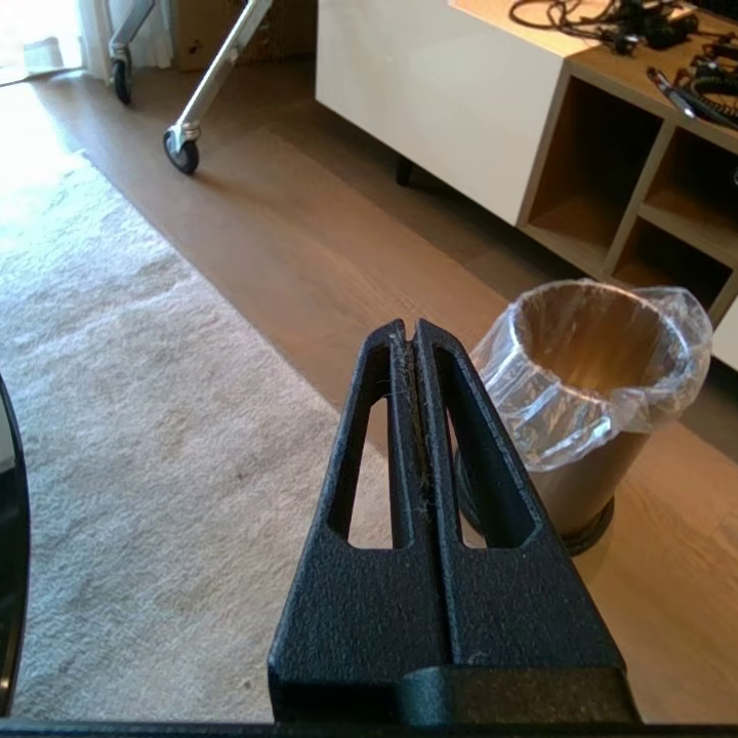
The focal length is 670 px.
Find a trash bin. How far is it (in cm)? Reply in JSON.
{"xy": [590, 357], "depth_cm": 86.2}
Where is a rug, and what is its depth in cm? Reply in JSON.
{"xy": [175, 426], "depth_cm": 100.6}
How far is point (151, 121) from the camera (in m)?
1.630
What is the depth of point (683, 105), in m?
0.874
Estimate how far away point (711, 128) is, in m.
0.853
